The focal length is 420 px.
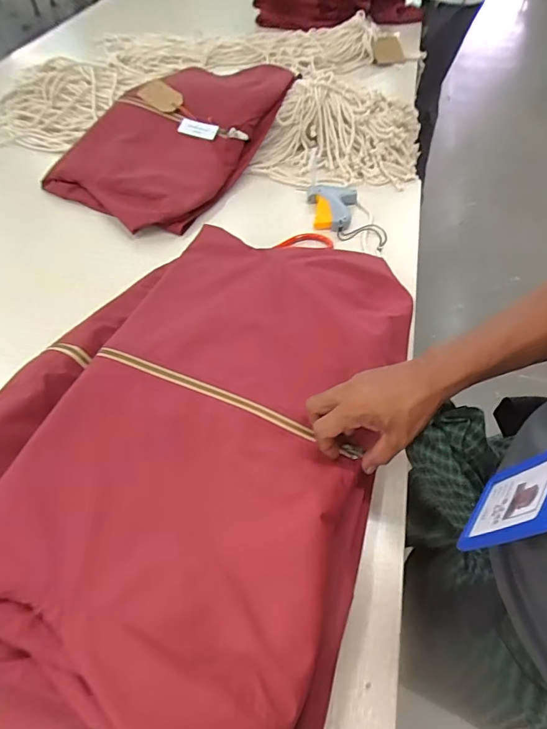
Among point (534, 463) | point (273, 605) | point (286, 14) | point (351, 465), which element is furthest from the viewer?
point (286, 14)

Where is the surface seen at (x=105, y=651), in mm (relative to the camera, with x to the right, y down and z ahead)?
(-130, 223, 328)

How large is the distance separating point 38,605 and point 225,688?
164mm

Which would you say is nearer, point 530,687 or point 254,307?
point 530,687

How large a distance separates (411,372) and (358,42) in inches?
52.39

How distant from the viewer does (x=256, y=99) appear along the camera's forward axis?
93.9cm

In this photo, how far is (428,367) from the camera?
393mm

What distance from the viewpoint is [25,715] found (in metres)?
0.345

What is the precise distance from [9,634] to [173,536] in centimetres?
14.2

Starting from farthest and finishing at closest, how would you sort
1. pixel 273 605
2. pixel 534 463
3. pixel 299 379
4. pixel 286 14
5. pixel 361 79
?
pixel 286 14, pixel 361 79, pixel 299 379, pixel 273 605, pixel 534 463

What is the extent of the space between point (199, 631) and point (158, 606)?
0.039 meters

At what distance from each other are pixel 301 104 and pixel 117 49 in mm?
774

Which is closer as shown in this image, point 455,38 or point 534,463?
point 534,463

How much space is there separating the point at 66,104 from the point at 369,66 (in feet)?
2.907

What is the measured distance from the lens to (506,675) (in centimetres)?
34.5

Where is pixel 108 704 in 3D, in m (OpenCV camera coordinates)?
(-0.121, 0.250, 0.312)

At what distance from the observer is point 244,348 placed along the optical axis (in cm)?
51.5

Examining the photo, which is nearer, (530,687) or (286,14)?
(530,687)

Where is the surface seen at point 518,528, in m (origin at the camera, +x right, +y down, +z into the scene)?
(0.146, 0.098, 0.253)

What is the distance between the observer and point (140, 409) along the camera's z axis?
463mm

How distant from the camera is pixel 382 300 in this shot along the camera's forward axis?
0.569m

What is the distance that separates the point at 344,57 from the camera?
50.45 inches

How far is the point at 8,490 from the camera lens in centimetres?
39.7
